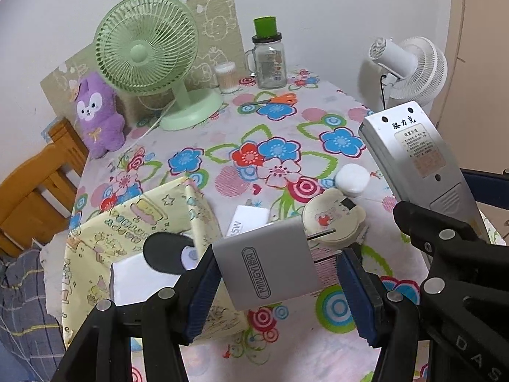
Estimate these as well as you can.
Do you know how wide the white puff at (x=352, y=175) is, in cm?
It's about 4.6 cm across.
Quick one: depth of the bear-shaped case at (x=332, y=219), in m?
It's roughly 0.279 m from the lens.
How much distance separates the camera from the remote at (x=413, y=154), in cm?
Roughly 10.8 cm.
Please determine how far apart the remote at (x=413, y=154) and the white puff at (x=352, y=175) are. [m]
0.203 m or so.
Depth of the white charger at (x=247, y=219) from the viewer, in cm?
It's about 27.4 cm away.
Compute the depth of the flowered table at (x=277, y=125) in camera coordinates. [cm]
It's about 43.1 cm away.
